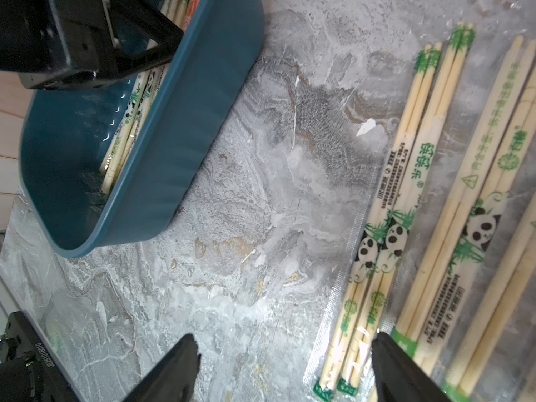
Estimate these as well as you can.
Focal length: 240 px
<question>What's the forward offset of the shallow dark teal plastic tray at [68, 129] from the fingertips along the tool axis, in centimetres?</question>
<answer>That'd be 18.6 cm.</answer>
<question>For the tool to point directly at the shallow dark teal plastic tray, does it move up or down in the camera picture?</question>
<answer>Go up to aim at the shallow dark teal plastic tray.</answer>
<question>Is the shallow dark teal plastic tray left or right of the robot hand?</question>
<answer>Hmm, left.</answer>
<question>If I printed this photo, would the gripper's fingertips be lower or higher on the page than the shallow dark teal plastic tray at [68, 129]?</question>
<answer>The gripper's fingertips are lower in the photo.</answer>
